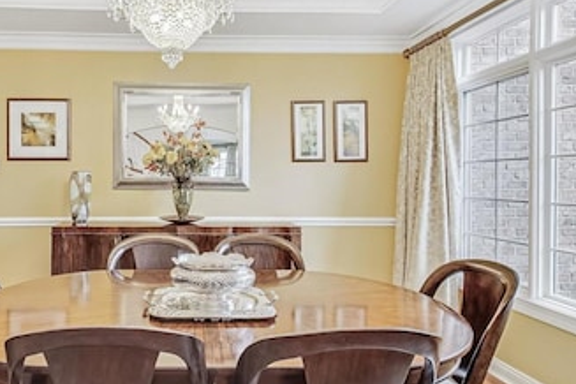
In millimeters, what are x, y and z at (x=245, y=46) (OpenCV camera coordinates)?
(-381, -1208, 4768)

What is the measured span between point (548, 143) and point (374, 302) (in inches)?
76.2

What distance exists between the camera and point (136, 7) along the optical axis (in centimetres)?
270

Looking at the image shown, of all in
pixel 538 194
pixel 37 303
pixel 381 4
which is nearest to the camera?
pixel 37 303

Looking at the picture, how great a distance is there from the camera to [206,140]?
4.66 metres

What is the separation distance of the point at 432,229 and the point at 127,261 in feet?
7.64

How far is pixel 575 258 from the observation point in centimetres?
331

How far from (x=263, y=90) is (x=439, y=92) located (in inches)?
55.7

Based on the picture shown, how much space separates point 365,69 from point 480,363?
357 centimetres

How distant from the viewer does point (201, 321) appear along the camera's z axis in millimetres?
1728

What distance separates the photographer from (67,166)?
14.8ft

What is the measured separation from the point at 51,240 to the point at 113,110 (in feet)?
4.02

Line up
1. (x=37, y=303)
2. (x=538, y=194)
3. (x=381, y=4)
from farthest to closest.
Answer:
(x=381, y=4), (x=538, y=194), (x=37, y=303)

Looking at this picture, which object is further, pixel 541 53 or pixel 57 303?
pixel 541 53

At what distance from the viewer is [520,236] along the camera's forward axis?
3802mm

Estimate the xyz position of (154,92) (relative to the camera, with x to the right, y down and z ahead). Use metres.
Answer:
(-1.15, -0.83, 4.63)

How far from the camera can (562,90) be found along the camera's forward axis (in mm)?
3446

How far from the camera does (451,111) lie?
427 centimetres

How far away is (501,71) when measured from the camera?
3.94m

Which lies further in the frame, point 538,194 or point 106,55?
point 106,55

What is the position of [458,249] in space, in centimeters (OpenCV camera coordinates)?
(127, 45, 431)

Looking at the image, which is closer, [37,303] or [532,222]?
[37,303]

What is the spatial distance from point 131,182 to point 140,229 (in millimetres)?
640
